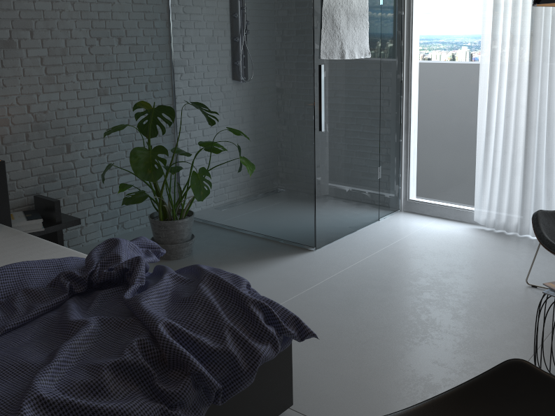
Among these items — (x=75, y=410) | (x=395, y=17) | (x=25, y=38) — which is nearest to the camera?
(x=75, y=410)

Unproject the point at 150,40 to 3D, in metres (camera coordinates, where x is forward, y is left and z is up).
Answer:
(4.64, 0.96, 1.27)

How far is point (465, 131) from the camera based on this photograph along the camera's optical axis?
185 inches

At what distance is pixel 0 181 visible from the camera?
3.66 metres

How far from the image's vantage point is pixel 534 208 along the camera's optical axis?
4350 millimetres

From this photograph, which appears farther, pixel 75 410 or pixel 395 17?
pixel 395 17

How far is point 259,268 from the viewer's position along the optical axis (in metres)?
4.02

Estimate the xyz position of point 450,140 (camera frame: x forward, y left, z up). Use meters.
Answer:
(4.80, -1.36, 0.53)

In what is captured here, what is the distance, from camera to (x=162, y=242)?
4.18 metres

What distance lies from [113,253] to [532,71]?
122 inches

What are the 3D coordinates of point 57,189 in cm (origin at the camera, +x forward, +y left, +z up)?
(428, 150, 13)

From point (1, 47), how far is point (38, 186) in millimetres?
922

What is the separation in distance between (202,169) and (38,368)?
222 centimetres

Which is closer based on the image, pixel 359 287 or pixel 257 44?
pixel 359 287

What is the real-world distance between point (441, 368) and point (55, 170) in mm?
2830

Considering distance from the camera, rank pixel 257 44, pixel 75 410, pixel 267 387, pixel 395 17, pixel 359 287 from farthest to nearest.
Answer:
pixel 395 17 → pixel 257 44 → pixel 359 287 → pixel 267 387 → pixel 75 410

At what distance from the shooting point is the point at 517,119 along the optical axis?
14.0ft

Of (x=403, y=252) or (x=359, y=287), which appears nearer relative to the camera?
(x=359, y=287)

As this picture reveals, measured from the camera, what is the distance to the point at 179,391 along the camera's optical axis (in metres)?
1.83

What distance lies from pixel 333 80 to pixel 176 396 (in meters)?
2.79

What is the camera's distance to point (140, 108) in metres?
4.68

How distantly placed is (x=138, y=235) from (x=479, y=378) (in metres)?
3.24

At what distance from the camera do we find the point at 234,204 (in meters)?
4.73
